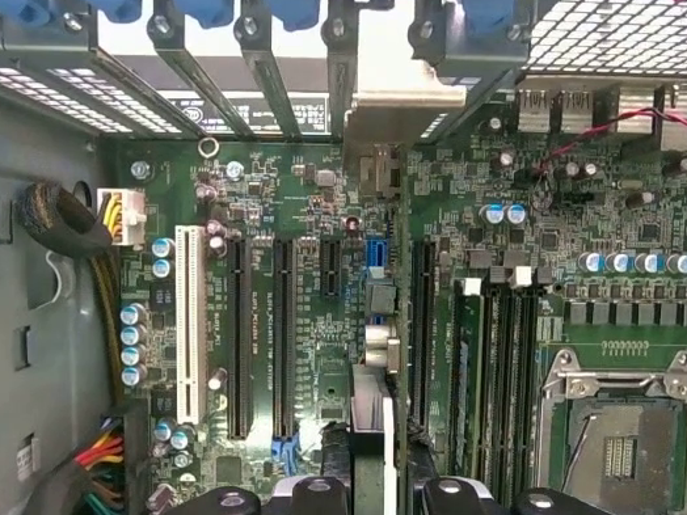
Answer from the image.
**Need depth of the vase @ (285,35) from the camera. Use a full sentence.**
I'd need a view that shows the vase, and this one doesn't.

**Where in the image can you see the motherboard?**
(319,197)

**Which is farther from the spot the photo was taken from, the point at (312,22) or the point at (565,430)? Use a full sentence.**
Between the point at (565,430) and the point at (312,22), the one that lies farther from the camera is the point at (565,430).

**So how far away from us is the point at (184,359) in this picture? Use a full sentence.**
From the viewpoint of this photo, the point at (184,359) is 218 mm away.

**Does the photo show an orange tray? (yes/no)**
No.

